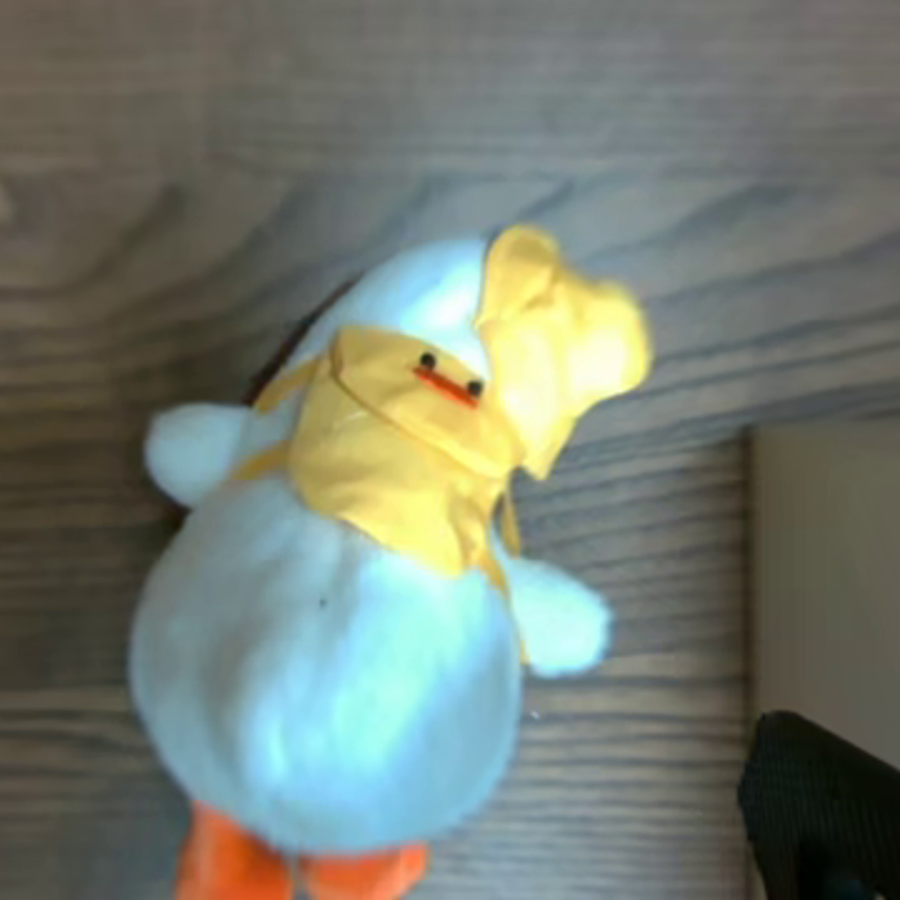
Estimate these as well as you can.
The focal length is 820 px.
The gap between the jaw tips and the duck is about 36 mm.
